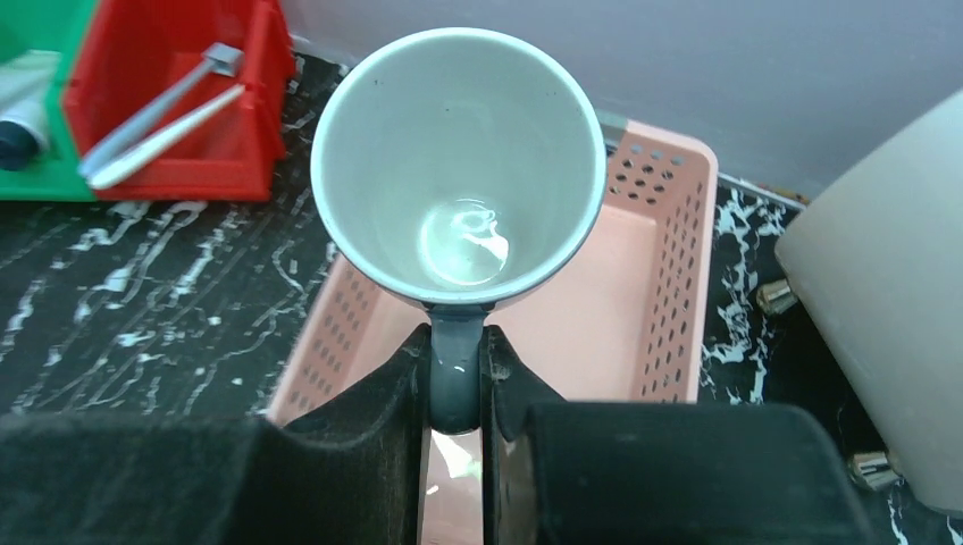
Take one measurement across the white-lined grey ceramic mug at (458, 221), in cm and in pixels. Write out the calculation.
Physical size ≈ 6.2 cm
Edge pixels: (362, 273), (602, 144)
Apparent size = √((602 − 362)² + (273 − 144)²) = 272 px
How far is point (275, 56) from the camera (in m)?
0.38
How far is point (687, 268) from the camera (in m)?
0.31
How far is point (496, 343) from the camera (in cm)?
12.3
